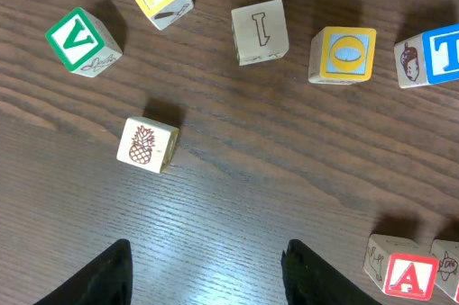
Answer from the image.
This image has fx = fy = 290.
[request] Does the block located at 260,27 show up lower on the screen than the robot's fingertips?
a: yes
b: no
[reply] b: no
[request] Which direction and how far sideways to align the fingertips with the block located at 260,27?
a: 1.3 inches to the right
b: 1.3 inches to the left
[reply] a: 1.3 inches to the right
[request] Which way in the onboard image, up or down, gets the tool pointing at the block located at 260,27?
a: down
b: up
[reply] b: up
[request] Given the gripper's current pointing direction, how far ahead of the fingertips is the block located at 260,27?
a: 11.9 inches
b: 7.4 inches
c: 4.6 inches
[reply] c: 4.6 inches
